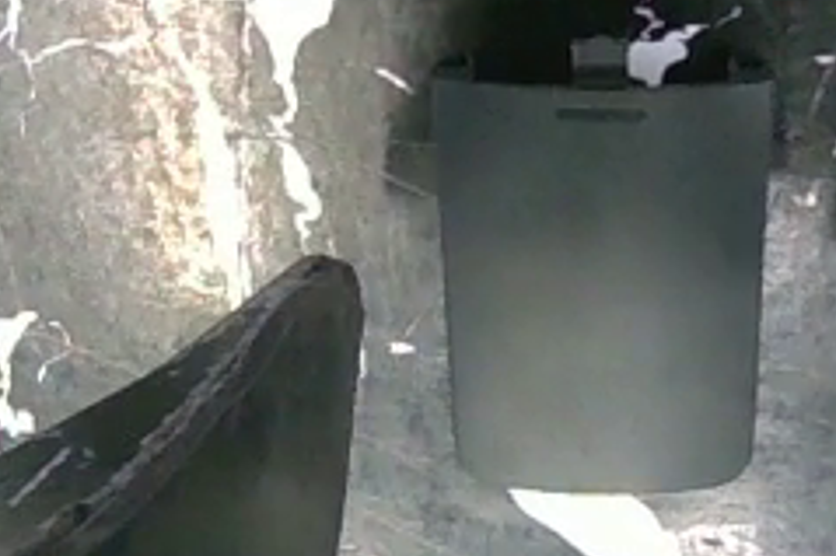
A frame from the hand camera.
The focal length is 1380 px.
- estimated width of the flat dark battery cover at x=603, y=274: 37 mm.
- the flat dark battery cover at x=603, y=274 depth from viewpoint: 156 mm.
